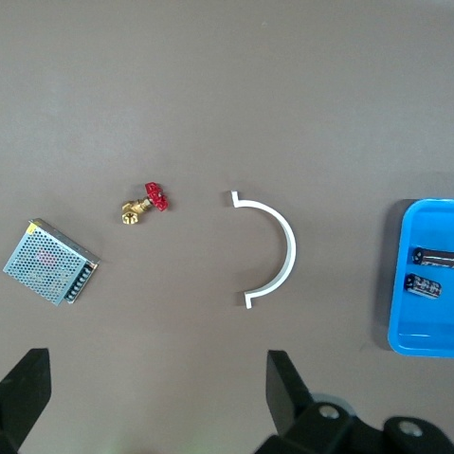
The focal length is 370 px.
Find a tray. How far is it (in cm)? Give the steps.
Position in the image: (444, 337)
Opposite edges: (434, 198), (434, 356)
Size in the image = 356 - 198 = 158 px
True size ≈ 26.7 cm
Depth = focal length * true size / size in the image = 370 * 26.7 / 158 = 62.5 cm
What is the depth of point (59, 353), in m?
0.669
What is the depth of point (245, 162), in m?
0.603
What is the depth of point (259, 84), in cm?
58.4
